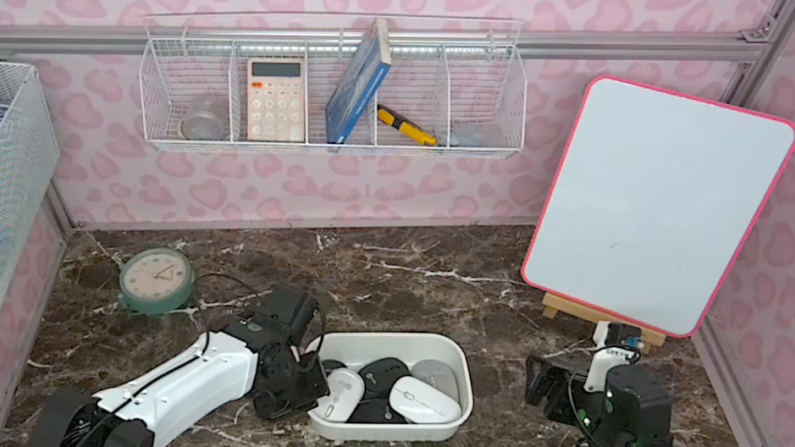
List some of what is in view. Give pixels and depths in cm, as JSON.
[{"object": "clear tape roll", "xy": [198, 125], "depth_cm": 99.6}, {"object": "green round clock", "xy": [154, 282], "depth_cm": 111.7}, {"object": "blue book", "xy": [349, 101], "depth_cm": 92.9}, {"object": "yellow utility knife", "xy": [405, 127], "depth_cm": 98.8}, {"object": "pink calculator", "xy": [275, 85], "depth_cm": 96.2}]
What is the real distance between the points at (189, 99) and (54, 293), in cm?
43.8
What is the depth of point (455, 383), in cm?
97.1
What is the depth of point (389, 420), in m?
0.93
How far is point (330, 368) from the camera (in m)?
0.98
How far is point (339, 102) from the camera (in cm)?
98.0
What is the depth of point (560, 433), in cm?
95.6
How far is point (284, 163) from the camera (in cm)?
117.5
